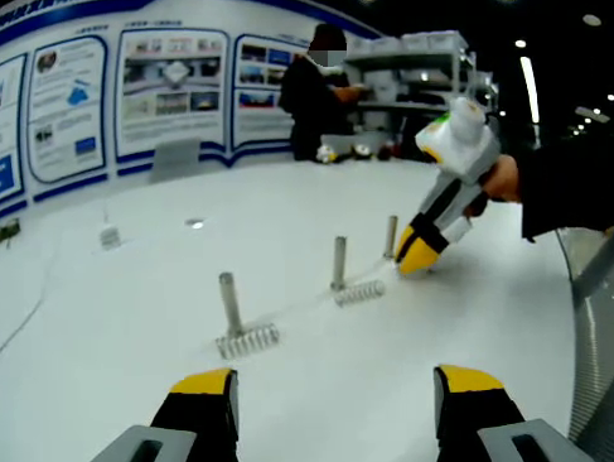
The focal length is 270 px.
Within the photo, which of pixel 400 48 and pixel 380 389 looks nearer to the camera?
pixel 380 389

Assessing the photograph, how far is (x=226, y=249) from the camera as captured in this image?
1.231 ft

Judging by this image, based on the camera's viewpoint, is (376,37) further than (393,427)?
Yes

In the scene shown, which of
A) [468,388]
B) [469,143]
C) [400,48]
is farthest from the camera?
[400,48]

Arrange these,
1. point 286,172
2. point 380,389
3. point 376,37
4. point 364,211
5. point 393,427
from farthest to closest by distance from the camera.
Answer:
point 376,37, point 286,172, point 364,211, point 380,389, point 393,427

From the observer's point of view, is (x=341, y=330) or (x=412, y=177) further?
(x=412, y=177)

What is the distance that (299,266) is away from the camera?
1.084 ft

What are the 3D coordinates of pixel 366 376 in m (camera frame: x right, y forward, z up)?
(0.042, 0.172, -0.107)

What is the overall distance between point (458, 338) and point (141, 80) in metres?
2.31

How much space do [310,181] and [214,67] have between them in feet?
5.90

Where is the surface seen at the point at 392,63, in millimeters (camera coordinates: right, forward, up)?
(907, 2461, 1890)

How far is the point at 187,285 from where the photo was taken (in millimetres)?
285

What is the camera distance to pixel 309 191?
2.333 ft

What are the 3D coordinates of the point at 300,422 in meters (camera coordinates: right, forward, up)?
(-0.007, 0.138, -0.121)

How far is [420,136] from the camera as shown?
0.26 metres

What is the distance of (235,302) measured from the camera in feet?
0.67

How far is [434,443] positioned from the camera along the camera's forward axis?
0.366 feet

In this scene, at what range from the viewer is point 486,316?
0.22 meters

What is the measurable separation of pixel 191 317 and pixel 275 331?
0.09m

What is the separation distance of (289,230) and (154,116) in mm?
1935

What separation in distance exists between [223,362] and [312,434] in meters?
0.09

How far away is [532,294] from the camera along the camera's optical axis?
0.24 metres

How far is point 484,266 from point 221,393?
1.221 feet
